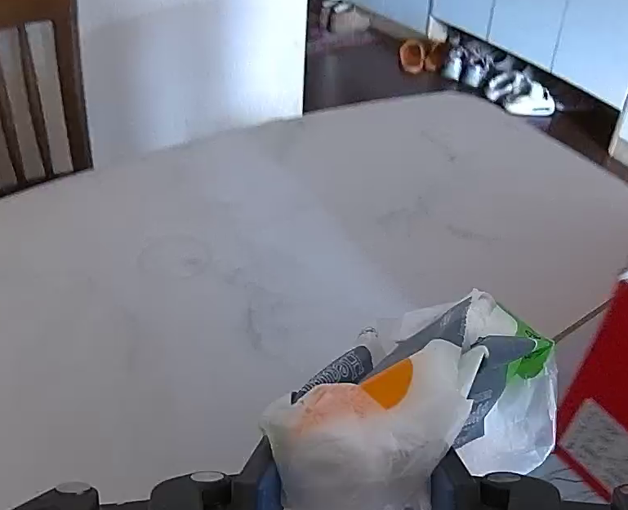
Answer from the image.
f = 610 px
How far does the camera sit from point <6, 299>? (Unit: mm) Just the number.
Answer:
334
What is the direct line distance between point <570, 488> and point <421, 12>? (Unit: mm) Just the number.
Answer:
2625
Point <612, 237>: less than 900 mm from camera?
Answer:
yes
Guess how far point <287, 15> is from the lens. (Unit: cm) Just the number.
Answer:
123.4
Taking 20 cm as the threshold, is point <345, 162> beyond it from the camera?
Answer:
yes
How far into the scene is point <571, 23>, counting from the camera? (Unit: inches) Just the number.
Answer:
77.2
